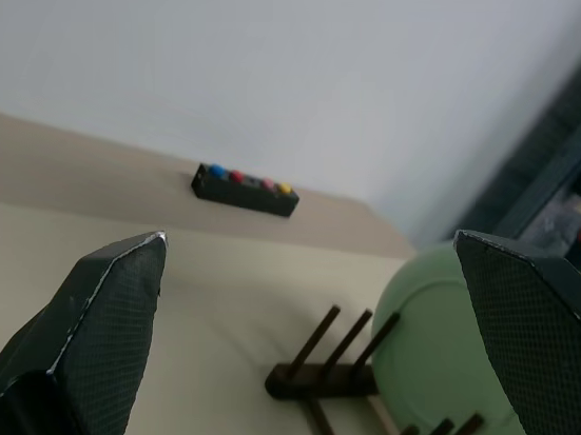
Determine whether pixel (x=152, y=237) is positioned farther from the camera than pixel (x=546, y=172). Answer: no
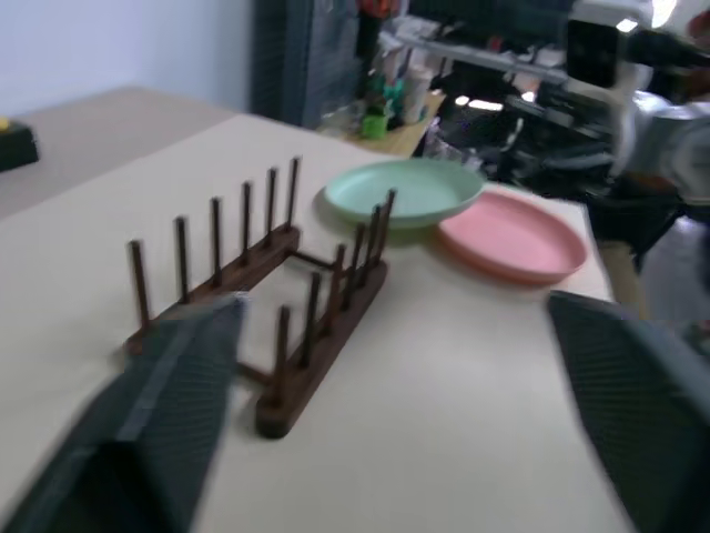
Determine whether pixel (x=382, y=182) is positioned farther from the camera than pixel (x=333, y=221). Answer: yes
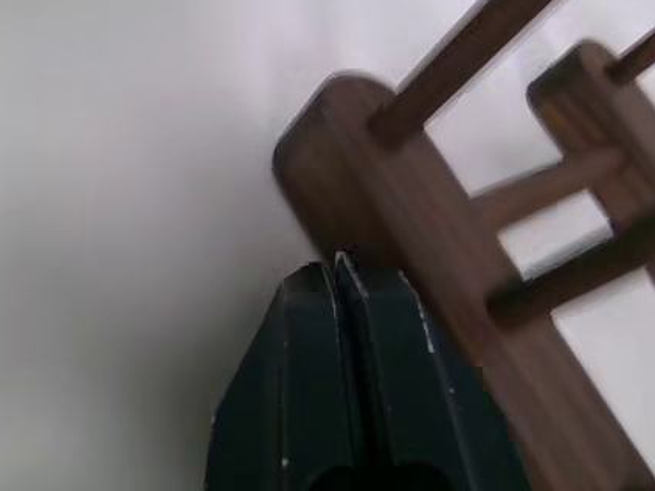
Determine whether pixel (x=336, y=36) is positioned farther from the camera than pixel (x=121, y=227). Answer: yes
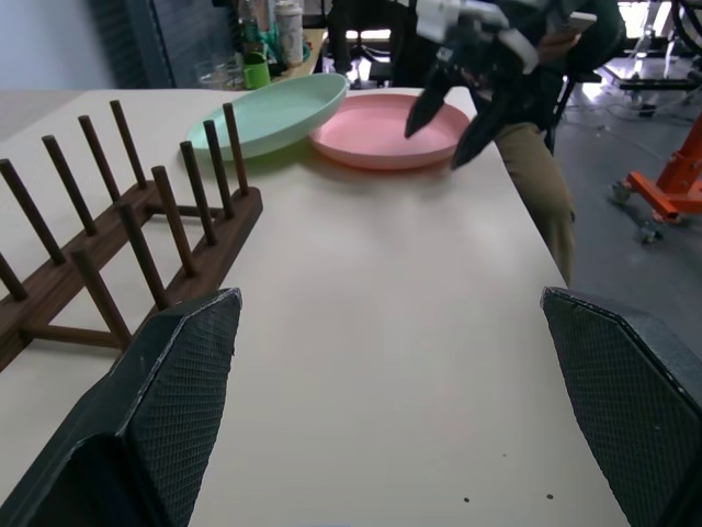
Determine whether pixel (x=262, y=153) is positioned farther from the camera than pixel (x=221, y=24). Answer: no
